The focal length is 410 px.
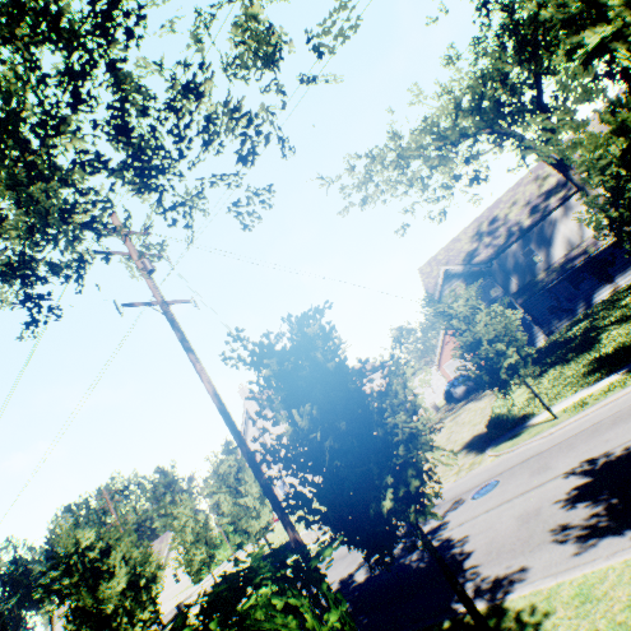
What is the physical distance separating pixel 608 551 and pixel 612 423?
6095 mm

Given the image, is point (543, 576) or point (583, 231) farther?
point (583, 231)

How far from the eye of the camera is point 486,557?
9430mm

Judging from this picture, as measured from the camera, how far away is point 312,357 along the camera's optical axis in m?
7.23

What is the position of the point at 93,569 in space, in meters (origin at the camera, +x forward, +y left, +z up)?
(13.82, 7.49, -8.53)

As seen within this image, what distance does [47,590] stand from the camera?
13.3 metres

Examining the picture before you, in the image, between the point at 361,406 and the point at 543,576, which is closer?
the point at 361,406

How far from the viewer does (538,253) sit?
30.2m

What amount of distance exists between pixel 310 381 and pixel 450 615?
17.3ft

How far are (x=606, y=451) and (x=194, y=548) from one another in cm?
2485

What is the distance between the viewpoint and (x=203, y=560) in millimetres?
26309

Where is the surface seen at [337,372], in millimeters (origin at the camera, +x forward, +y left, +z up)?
(7231, -374, -999)

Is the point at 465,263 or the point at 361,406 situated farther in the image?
the point at 465,263

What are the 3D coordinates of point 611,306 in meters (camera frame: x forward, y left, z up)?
(24.59, -17.45, 0.57)

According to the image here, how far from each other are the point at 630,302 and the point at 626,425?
1488 cm

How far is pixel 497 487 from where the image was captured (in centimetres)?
1308

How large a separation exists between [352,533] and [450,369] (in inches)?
1923

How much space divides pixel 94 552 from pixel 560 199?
33.2 metres

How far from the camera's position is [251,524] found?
23.2 metres

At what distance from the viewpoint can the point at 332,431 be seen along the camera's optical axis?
6.70 meters

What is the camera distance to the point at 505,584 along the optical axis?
8002mm

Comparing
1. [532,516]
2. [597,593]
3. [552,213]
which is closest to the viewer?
[597,593]

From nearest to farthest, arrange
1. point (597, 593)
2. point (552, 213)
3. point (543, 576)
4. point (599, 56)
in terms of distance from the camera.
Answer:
1. point (599, 56)
2. point (597, 593)
3. point (543, 576)
4. point (552, 213)
